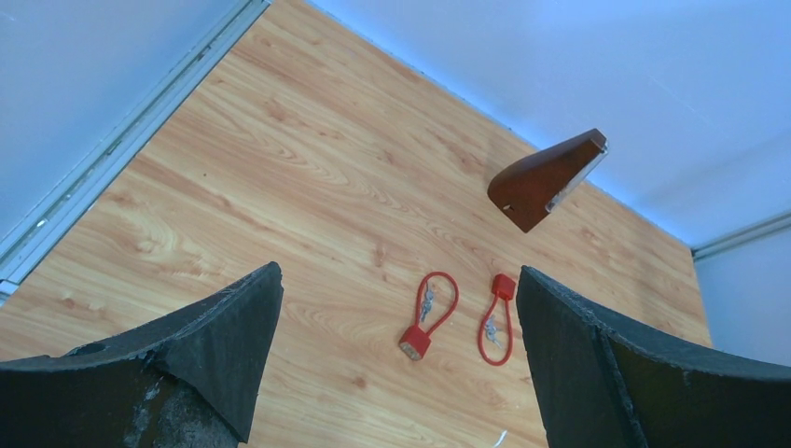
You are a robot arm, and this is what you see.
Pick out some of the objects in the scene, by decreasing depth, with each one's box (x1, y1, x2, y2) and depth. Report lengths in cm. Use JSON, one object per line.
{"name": "red cable lock", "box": [478, 273, 516, 367], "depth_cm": 63.3}
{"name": "red cable lock", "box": [399, 272, 459, 360], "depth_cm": 51.1}

